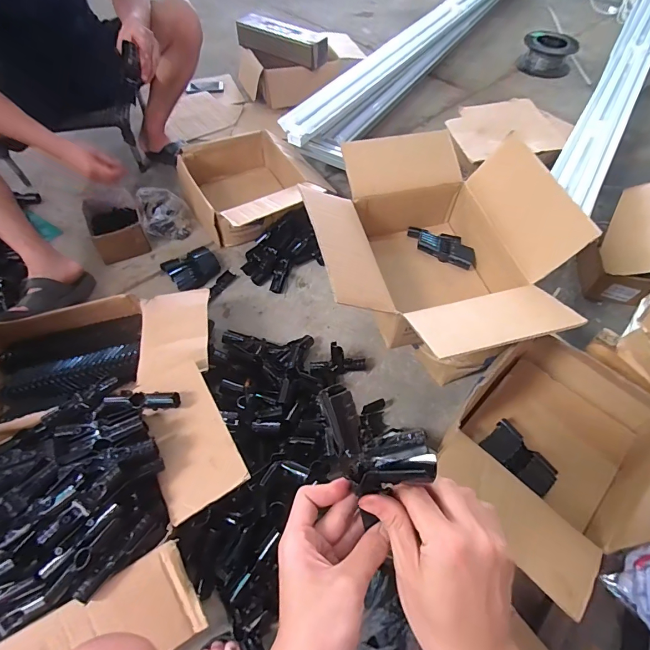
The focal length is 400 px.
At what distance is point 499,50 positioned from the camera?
1867 millimetres

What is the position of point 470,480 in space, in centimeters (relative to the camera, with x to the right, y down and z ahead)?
(22.6, 24.2, 61.7)

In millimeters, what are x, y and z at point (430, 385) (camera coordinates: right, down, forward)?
(242, 138, 907)

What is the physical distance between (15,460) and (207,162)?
0.97 meters

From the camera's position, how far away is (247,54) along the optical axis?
1599mm

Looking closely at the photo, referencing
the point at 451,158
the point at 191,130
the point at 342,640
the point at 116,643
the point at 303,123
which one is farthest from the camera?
the point at 191,130

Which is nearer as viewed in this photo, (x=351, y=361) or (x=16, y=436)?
(x=16, y=436)

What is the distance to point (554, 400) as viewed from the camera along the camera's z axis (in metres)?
0.84

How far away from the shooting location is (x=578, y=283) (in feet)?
3.54

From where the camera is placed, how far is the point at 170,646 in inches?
22.54

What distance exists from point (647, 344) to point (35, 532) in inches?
40.45

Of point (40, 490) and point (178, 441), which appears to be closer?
point (40, 490)

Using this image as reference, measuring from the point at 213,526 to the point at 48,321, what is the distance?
0.58 meters

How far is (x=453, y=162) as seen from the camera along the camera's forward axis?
0.88 metres

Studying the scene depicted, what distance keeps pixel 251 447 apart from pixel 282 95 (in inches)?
55.17

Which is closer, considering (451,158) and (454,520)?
(454,520)

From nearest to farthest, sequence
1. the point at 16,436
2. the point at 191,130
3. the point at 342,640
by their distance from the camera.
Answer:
1. the point at 342,640
2. the point at 16,436
3. the point at 191,130

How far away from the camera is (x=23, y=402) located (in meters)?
0.82

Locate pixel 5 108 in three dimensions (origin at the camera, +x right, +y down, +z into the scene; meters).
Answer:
(-0.799, -0.541, 0.987)

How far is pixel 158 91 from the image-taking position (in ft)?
3.89

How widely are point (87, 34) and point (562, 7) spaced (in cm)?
232.3

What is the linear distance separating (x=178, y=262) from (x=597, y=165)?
115.7cm

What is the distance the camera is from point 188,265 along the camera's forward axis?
109.2 centimetres
